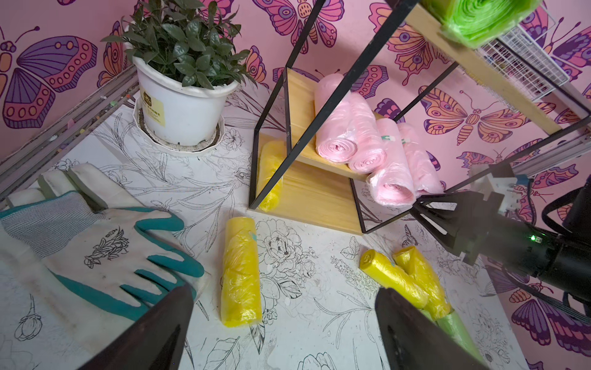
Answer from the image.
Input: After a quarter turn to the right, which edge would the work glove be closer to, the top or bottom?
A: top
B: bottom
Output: A
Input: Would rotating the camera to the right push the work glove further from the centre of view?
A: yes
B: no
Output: A
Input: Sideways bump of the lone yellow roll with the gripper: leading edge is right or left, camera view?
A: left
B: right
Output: A
